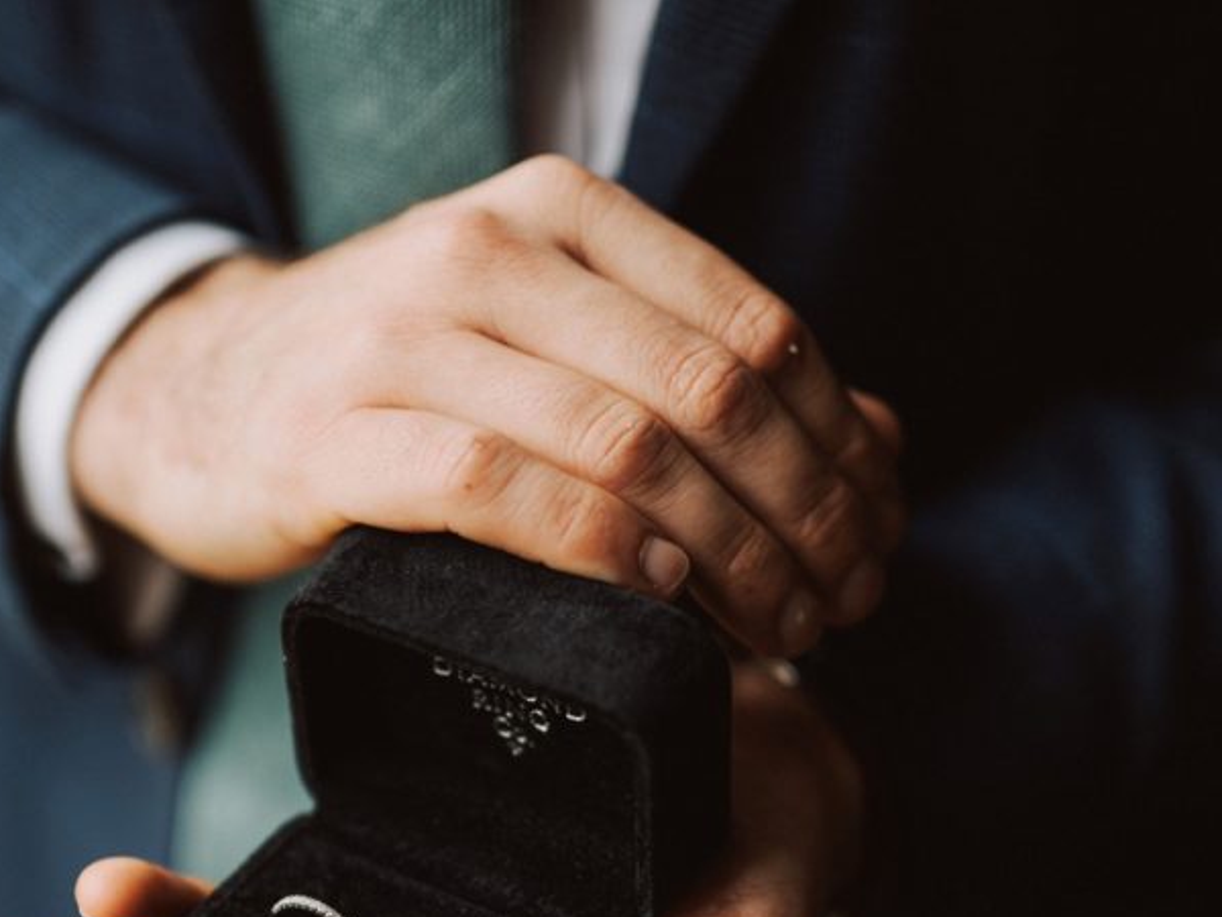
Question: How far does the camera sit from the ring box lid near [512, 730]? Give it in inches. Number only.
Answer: 14.2

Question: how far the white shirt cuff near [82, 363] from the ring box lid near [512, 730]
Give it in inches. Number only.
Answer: 3.6

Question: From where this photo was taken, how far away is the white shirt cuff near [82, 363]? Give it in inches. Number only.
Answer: 14.9

